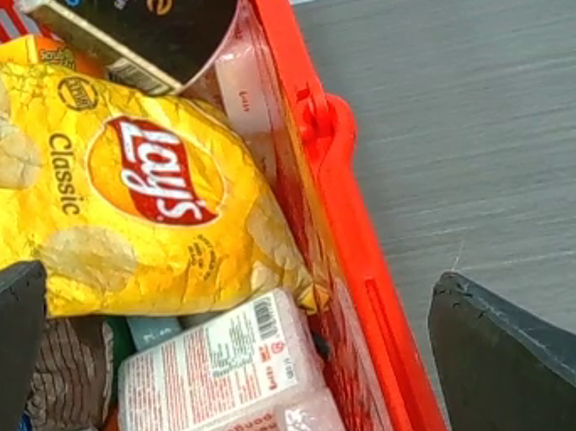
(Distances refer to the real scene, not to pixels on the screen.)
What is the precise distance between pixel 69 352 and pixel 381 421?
0.196m

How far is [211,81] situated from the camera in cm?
40.6

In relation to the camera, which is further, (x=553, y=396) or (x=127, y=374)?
(x=127, y=374)

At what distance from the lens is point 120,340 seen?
0.377m

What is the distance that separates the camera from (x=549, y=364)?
0.095m

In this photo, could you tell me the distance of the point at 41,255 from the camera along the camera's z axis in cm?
29.9

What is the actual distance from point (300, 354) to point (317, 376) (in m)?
0.013

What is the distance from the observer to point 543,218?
18.30 inches

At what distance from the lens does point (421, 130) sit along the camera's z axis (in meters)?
0.529

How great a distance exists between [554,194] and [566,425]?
416mm

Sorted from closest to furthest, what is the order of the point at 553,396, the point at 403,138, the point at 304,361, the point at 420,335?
1. the point at 553,396
2. the point at 304,361
3. the point at 420,335
4. the point at 403,138

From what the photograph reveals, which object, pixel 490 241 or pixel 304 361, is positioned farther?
pixel 490 241

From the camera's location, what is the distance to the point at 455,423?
13.4 centimetres

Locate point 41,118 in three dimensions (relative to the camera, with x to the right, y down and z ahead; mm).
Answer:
(-133, -52, 345)

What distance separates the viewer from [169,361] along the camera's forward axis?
1.175ft

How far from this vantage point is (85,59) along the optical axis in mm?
390

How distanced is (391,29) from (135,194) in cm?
34.5

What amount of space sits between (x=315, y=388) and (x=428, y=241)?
0.614 ft

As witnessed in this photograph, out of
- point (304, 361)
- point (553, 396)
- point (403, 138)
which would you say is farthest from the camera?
point (403, 138)

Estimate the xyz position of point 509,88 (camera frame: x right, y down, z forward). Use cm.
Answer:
(17.6, -10.2, 53.7)

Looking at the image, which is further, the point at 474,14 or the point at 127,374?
the point at 474,14

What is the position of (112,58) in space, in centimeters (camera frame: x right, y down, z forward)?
(-10.3, -9.2, 37.7)

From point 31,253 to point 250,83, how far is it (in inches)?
7.00
